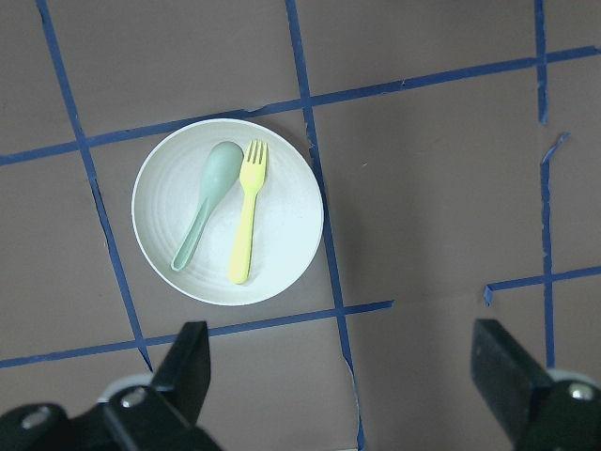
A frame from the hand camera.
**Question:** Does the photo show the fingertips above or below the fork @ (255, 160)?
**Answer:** Below.

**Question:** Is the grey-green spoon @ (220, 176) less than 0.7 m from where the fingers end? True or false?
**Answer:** True.

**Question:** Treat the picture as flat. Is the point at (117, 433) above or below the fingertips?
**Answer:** Below.

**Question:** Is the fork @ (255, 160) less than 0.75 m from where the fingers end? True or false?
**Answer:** True.

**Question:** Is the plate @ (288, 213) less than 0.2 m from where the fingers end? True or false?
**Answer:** False.

